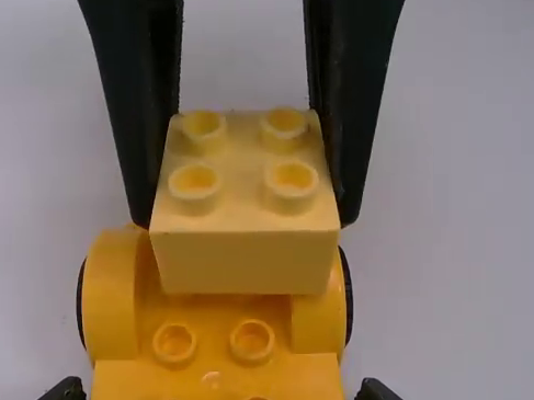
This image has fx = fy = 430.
Q1. Tell me if the pale yellow four-stud block at column 245, row 217 would slide into a 2 inches opening without touching the sides.
A1. yes

Q2. What distance is the rounded fenders at column 110, row 300 from the camera at? A rough figure will do.
A2. about 4 inches

